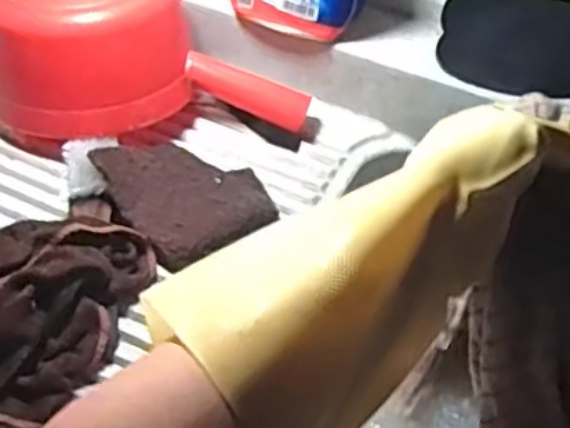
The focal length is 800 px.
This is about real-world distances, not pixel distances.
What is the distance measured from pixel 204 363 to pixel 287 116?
15.46 inches

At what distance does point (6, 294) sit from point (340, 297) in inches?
10.30

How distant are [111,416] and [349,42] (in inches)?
18.12

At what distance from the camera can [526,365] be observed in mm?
409

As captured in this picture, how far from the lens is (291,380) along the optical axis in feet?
1.078

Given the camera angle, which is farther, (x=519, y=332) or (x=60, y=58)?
(x=60, y=58)

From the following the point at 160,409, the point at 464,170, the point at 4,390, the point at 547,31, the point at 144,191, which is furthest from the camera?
the point at 547,31

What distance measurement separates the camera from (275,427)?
1.070 feet

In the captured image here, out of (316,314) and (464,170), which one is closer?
(316,314)

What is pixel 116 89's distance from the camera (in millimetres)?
638

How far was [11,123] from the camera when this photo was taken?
2.171ft

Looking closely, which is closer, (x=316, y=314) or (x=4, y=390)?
(x=316, y=314)

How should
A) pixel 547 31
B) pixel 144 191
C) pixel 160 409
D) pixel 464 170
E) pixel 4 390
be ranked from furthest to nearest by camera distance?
1. pixel 547 31
2. pixel 144 191
3. pixel 4 390
4. pixel 464 170
5. pixel 160 409

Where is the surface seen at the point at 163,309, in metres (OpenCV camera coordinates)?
(-0.054, 0.042, 0.357)

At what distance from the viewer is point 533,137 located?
39.2 centimetres

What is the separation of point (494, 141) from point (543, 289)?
79 millimetres

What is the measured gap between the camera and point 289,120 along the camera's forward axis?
693mm

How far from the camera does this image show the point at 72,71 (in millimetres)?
620

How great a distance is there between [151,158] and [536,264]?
0.353 meters

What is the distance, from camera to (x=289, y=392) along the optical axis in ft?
1.076

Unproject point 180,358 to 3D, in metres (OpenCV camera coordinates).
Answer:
(-0.043, 0.059, 0.332)

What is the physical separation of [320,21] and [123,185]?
21.7cm

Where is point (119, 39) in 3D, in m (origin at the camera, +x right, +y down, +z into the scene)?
(-0.129, -0.136, 0.624)
